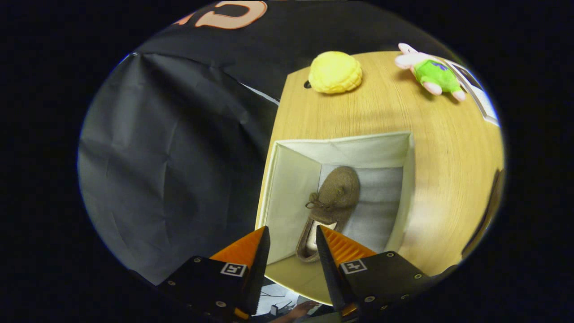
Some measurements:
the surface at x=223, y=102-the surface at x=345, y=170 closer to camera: the surface at x=345, y=170
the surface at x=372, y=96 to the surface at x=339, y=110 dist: 107 millimetres
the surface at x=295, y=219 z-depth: 288 millimetres
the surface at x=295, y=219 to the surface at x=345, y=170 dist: 156 millimetres
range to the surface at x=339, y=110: 361 millimetres
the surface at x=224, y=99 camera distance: 658 millimetres
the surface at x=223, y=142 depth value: 700 millimetres
